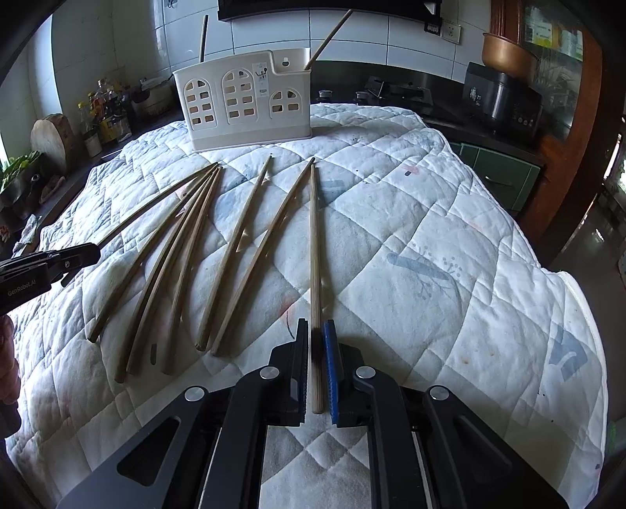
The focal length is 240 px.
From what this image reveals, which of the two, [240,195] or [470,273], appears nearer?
[470,273]

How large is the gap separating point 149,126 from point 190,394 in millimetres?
1008

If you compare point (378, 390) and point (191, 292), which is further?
point (191, 292)

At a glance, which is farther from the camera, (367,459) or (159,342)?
(159,342)

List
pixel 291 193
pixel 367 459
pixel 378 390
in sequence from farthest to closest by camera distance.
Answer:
pixel 291 193, pixel 367 459, pixel 378 390

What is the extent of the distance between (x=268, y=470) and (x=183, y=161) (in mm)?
382

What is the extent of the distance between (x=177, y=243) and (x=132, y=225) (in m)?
0.095

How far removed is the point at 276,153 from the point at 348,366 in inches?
11.27

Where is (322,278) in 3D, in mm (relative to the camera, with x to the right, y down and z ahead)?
(7, 8, 166)

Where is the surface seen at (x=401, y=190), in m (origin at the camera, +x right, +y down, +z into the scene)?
(0.095, -0.080, 0.234)

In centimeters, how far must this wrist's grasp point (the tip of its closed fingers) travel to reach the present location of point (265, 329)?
3.2

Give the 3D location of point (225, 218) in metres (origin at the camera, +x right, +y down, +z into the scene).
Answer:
(-0.079, -0.044, 0.210)

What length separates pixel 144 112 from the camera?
0.682 metres

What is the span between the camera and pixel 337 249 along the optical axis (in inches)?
7.17

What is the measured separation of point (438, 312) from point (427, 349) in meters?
0.029

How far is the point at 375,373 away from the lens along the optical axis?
0.077 metres

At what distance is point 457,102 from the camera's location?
794 millimetres

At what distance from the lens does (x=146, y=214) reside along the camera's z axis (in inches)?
8.80

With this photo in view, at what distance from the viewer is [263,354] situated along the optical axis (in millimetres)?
131

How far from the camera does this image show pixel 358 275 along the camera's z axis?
0.166m

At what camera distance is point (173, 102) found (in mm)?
776

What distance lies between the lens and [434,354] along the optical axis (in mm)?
126

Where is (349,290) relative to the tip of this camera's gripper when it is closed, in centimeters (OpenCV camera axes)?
(2.4, -2.1, 2.9)

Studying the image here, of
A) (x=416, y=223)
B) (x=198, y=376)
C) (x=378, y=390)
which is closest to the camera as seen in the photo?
(x=378, y=390)

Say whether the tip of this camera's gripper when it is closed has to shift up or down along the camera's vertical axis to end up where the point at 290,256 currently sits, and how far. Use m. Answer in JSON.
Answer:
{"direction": "up", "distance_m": 0.044}

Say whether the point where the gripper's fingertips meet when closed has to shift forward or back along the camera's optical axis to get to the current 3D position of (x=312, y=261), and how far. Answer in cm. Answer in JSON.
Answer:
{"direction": "forward", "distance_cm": 4.1}

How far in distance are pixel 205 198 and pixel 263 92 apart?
0.576ft
